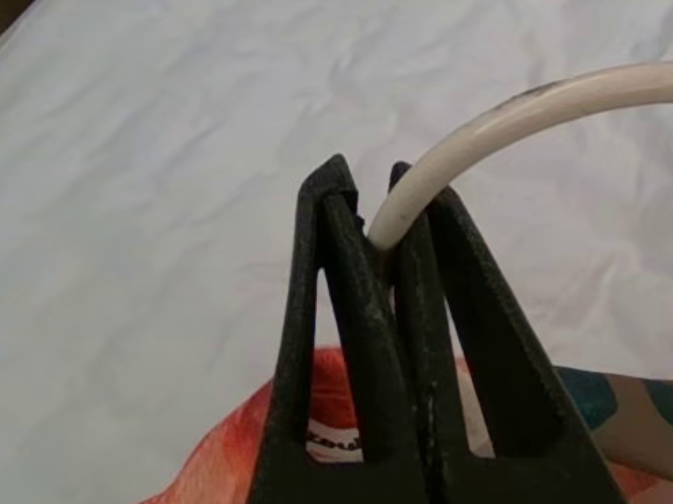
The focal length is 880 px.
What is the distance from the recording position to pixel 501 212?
56.0cm

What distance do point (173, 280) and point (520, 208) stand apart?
0.232 m

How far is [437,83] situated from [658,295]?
216 millimetres

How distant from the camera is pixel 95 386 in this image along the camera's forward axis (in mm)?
558

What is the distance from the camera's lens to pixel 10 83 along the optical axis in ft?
2.448

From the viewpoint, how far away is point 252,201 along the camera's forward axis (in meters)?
0.604

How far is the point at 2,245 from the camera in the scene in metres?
0.650

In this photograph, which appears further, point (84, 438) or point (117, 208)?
point (117, 208)

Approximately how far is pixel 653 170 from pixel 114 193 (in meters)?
0.374

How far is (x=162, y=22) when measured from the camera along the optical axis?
0.731 meters

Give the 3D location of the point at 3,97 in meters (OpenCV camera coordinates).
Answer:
(-0.287, -0.133, 0.740)

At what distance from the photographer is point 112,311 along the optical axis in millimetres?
586

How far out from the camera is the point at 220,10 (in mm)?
716

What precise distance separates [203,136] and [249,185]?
0.221 ft

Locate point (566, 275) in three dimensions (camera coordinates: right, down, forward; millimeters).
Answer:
(137, 14, 529)

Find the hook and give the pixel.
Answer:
(668, 83)
